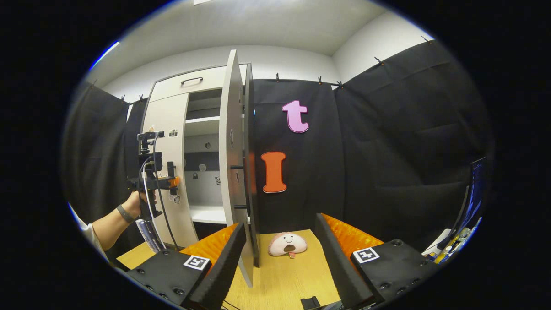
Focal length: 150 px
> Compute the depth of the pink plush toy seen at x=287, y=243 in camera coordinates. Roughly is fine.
0.81 m or so.
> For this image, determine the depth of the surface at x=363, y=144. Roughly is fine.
About 1.14 m.
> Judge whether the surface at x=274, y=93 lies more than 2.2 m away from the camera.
nope
